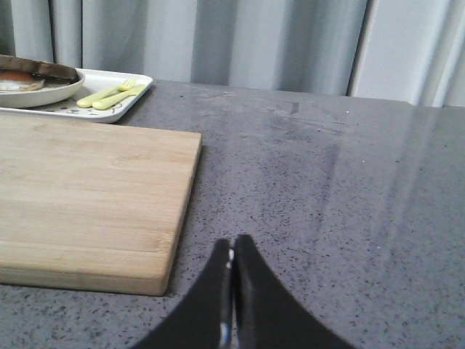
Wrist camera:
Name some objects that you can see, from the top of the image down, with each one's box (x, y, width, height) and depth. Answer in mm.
1. white tray: [0, 68, 153, 56], 652 mm
2. white plate: [0, 72, 85, 36], 485 mm
3. yellow plastic utensil: [76, 79, 60, 29], 514 mm
4. yellow plastic utensil: [92, 84, 54, 26], 515 mm
5. wooden cutting board: [0, 116, 201, 179], 261 mm

